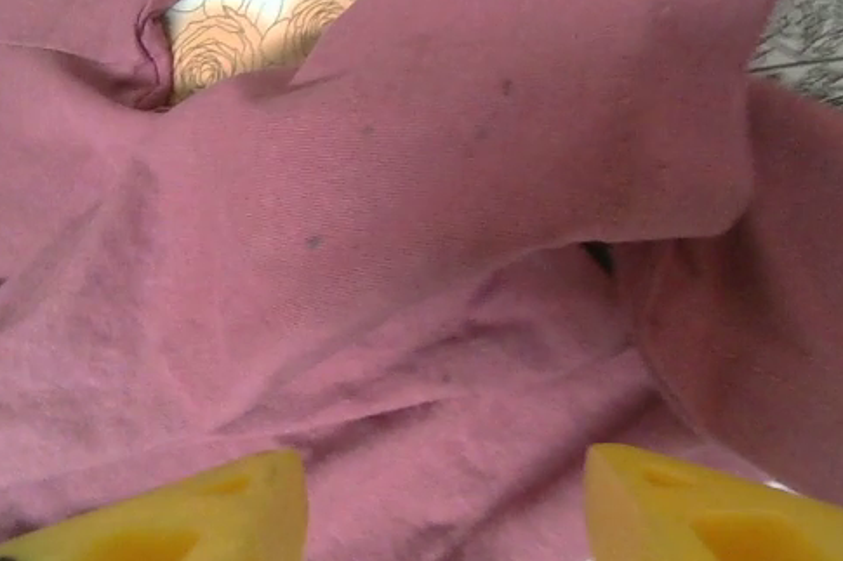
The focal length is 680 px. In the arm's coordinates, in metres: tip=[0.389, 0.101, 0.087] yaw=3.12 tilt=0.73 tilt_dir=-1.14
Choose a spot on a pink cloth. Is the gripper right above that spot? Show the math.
Pink cloth: pixel (322, 259)
Spot straight below the gripper: (549, 430)
Error right in the picture: about -0.034 m
Error up in the picture: about 0.036 m
Picture right, in the arm's axes = (cos(yaw), sin(yaw)) = (cos(3.12), sin(3.12)) = (-1.000, 0.022)
Picture up, in the arm's axes = (-sin(yaw), cos(yaw)) = (-0.022, -1.000)
Move = error right * picture right + error up * picture up = -0.034 * (-1.000, 0.022) + 0.036 * (-0.022, -1.000) = (0.033, -0.037) m
Target = tip + move = (0.389, 0.101) + (0.033, -0.037) = (0.422, 0.064) m
Length of the move = sqrt(0.033^2 + (-0.037)^2) = 0.050 m
Lined up (within 0.02 m)? 0.050 >= 0.02, so no
